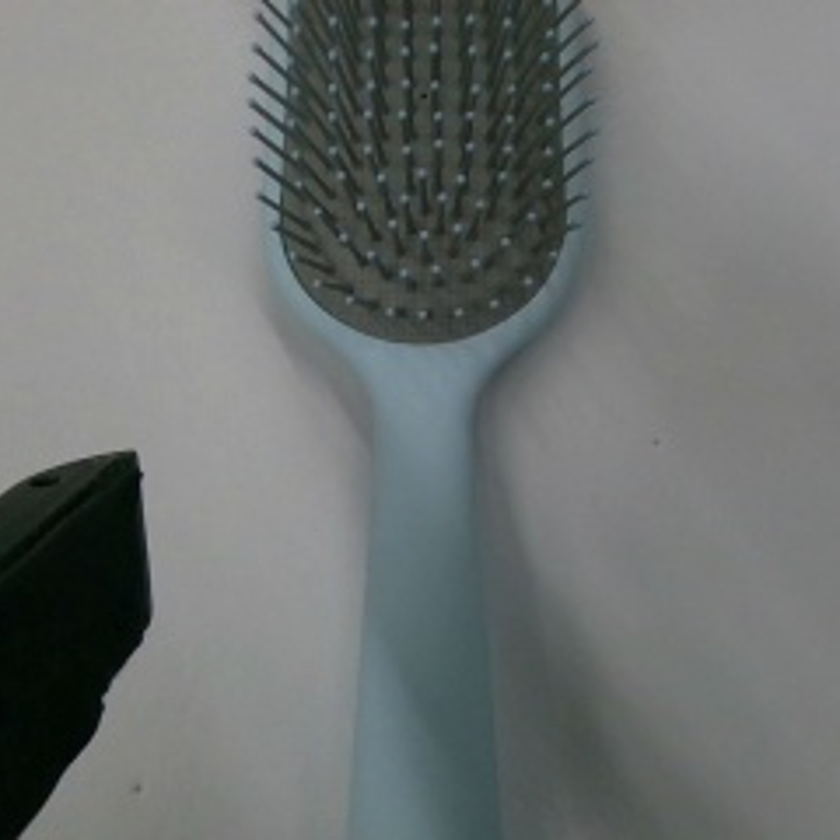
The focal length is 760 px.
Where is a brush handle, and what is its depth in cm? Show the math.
Location: (421, 729)
Edges: (365, 605), (481, 605)
Span in pixels = 481 − 365 = 116 px
Physical span ≈ 2.3 cm
Distance = focal length × physical span ÷ span in pixels = 760 × 2.3 ÷ 116 = 15.1 cm
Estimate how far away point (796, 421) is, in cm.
17.1
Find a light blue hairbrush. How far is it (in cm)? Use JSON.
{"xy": [421, 103], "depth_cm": 16.4}
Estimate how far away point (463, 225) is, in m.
0.161
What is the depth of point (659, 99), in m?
0.188
